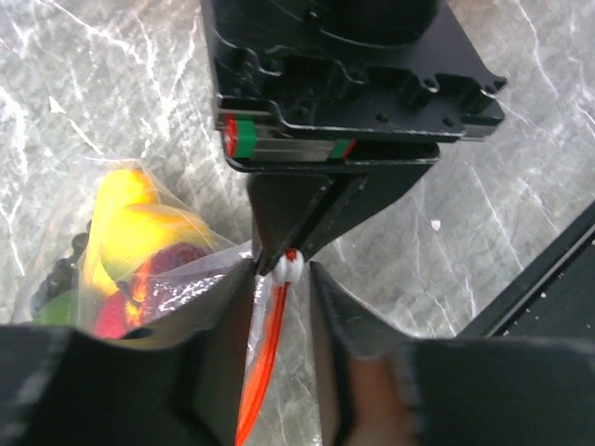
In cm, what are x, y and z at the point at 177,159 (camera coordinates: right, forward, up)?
(-11.1, 33.9, 6.2)

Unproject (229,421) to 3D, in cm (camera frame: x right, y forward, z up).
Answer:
(-1.9, 10.0, -5.4)

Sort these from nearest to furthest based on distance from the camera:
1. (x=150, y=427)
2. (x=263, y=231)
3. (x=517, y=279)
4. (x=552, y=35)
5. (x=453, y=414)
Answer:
(x=453, y=414) < (x=150, y=427) < (x=263, y=231) < (x=517, y=279) < (x=552, y=35)

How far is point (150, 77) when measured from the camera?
35.6 cm

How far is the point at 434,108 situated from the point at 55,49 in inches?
17.02

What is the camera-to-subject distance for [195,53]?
35.3 cm

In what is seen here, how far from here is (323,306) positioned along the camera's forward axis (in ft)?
0.318

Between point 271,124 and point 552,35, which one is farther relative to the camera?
point 552,35

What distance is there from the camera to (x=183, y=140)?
34.1cm

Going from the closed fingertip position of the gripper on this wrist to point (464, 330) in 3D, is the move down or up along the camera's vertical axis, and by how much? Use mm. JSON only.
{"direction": "down", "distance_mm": 65}

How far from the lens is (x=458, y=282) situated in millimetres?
291

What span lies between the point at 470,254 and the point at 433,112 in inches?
9.25

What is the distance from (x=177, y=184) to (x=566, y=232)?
1.087 feet

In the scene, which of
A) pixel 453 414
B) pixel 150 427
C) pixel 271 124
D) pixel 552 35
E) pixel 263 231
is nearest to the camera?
pixel 453 414

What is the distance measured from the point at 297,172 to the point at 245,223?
0.235 m

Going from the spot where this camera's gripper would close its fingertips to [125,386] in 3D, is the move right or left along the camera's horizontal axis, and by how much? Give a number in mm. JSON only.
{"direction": "left", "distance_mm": 16}

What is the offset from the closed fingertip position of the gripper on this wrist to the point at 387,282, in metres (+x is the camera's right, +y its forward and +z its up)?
(0.081, 0.149, -0.029)

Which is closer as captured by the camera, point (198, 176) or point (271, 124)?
point (271, 124)

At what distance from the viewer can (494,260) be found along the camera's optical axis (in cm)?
29.0

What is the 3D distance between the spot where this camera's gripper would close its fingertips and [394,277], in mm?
174

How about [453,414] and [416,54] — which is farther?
[416,54]

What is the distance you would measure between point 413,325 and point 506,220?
0.374 feet

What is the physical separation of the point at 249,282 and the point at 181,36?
32.4cm

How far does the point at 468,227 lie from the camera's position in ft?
0.972

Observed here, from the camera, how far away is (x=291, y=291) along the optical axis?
308 millimetres

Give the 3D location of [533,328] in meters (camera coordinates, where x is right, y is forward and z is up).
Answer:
(0.183, 0.278, -0.080)

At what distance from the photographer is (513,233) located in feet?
0.955
